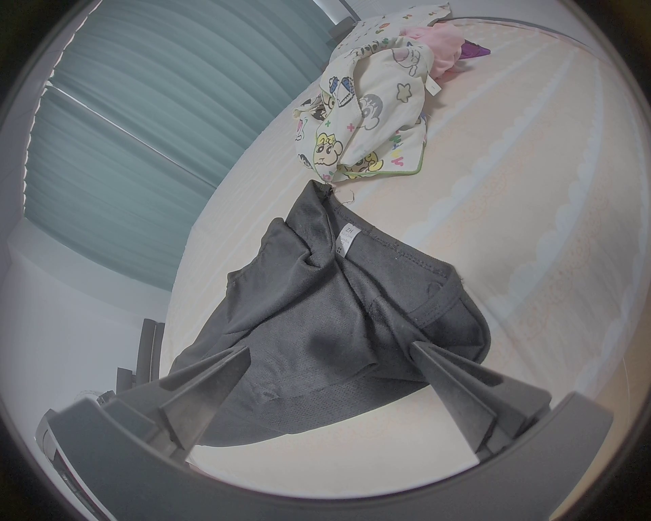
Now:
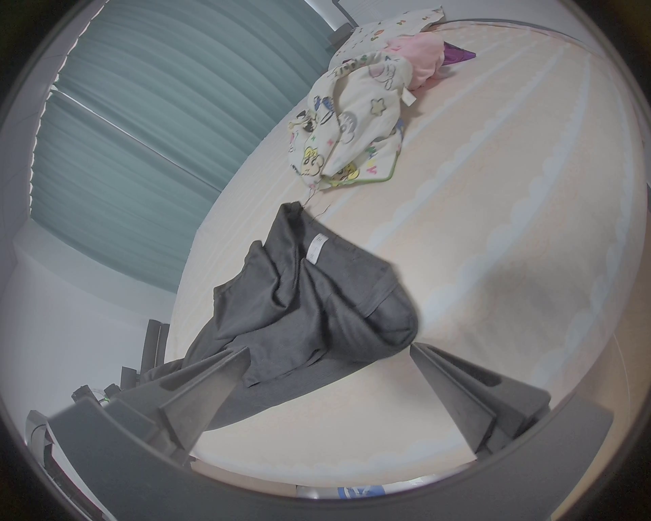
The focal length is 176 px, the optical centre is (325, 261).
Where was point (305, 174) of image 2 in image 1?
[319, 163]
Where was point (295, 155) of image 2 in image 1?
[303, 144]
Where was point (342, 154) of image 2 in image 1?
[365, 141]
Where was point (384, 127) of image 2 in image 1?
[410, 115]
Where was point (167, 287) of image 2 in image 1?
[163, 285]
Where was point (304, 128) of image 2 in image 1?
[313, 115]
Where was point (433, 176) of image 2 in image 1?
[469, 171]
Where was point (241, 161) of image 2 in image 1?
[238, 156]
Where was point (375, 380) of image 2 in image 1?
[419, 406]
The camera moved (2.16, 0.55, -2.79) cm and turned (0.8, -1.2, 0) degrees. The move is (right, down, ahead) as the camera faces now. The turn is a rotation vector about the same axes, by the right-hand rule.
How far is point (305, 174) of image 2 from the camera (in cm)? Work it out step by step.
Same point in image 1: (319, 163)
Lens distortion: too large to triangulate
Depth ≈ 19.7 cm
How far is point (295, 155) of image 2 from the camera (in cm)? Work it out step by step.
Same point in image 1: (303, 144)
Lens distortion: too large to triangulate
Depth ≈ 23.2 cm
